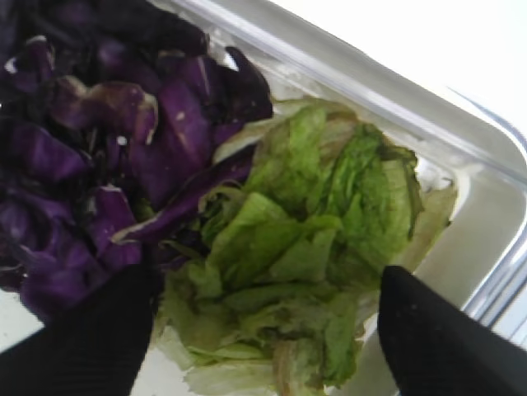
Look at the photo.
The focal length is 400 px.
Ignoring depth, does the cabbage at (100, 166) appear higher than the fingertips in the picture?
Yes
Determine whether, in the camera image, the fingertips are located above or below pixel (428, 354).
Above
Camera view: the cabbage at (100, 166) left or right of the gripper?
Left
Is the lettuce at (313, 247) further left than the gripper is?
No
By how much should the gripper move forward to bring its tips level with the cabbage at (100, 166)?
3.9 centimetres
